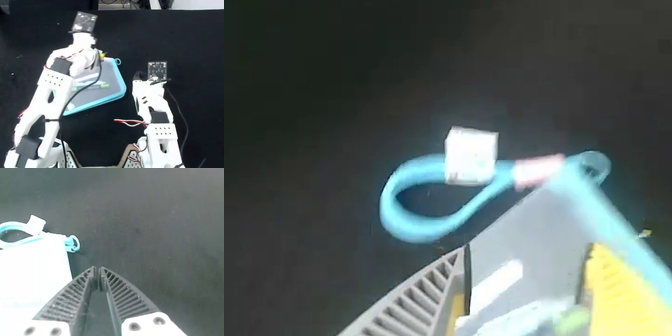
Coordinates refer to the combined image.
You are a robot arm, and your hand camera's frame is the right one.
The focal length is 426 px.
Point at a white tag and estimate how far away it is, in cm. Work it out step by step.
Position in the image: (472, 155)
Edges: (445, 155), (496, 155)
Span in pixels = 496 - 445 = 51 px
Real span ~ 3.6 cm
Depth = focal length * real span / span in pixels = 426 * 3.6 / 51 = 30.1 cm
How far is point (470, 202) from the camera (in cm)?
28.6
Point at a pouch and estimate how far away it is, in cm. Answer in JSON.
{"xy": [523, 328], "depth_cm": 26.1}
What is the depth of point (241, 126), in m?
0.30
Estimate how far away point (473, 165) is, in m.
0.29
